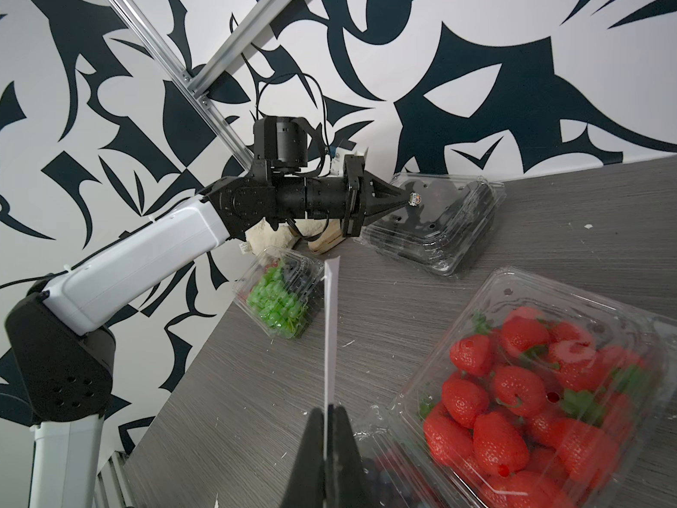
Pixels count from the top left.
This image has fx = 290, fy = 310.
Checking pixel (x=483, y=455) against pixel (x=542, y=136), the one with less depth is pixel (x=483, y=455).
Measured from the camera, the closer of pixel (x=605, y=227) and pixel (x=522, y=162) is pixel (x=605, y=227).
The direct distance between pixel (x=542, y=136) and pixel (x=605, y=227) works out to six inches.
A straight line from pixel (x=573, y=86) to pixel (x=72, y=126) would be thirty-four inches long.
